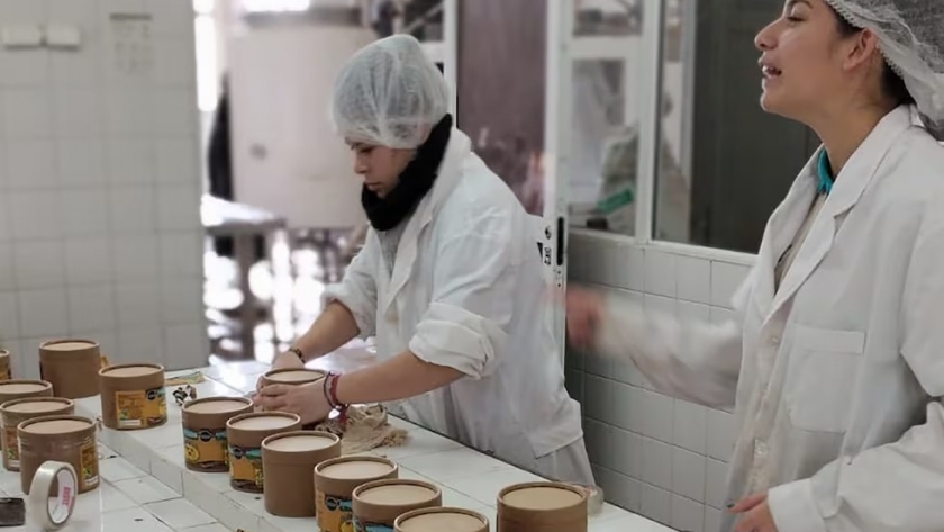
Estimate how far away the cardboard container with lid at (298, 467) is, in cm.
156.2
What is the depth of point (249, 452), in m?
1.650
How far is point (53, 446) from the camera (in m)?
1.683
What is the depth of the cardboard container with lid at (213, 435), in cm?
175.5
